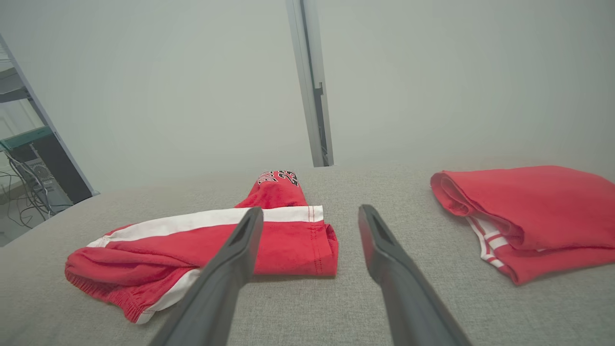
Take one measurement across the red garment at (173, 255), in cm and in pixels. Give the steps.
Physical span: about 28.0 cm
Opposite edges: (69, 281), (322, 218)
Span in pixels = sqrt((322 - 69)^2 + (281 - 218)^2) = 261 px
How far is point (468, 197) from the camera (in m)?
0.253
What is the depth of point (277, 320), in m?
0.202
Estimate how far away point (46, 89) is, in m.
0.777
